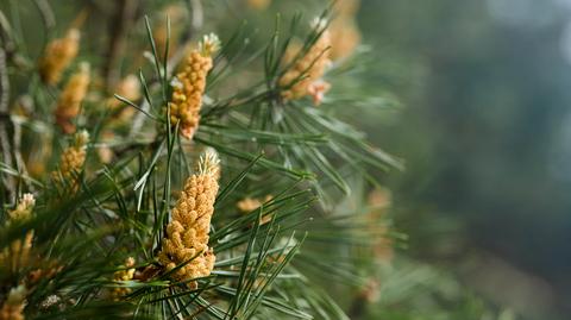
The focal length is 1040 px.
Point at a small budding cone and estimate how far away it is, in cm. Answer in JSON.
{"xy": [193, 224], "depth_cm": 33.7}
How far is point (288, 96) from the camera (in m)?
0.430
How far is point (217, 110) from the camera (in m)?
0.419
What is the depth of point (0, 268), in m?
0.302
